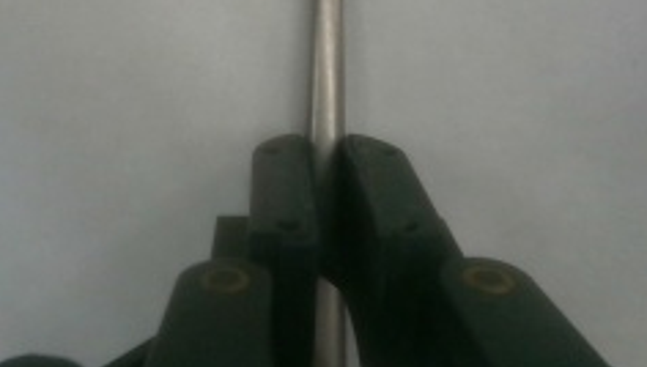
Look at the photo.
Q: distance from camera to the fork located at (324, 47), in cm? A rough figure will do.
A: 11 cm
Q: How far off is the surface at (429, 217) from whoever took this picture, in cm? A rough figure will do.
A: 7 cm
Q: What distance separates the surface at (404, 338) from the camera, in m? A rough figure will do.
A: 0.07 m
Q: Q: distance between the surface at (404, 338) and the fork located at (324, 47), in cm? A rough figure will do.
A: 5 cm
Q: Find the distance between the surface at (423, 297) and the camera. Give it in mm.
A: 71 mm
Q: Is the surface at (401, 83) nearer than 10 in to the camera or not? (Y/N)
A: Y
